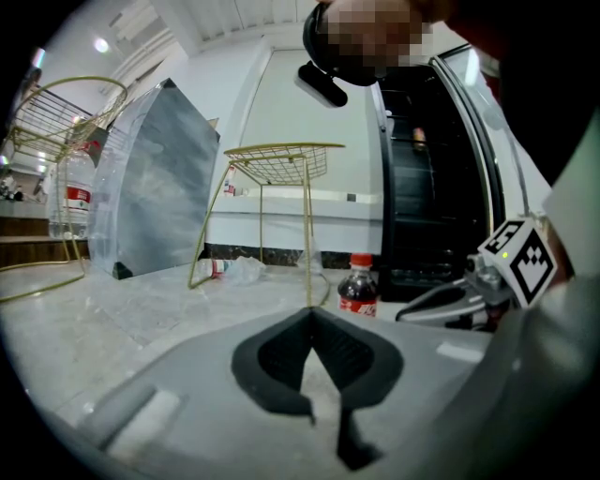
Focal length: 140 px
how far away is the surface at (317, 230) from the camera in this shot Somewhere near 79.3cm.
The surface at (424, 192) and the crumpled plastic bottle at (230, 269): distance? Around 97.1cm, point to point.
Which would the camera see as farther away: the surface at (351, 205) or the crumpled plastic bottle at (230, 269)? The farther one is the surface at (351, 205).
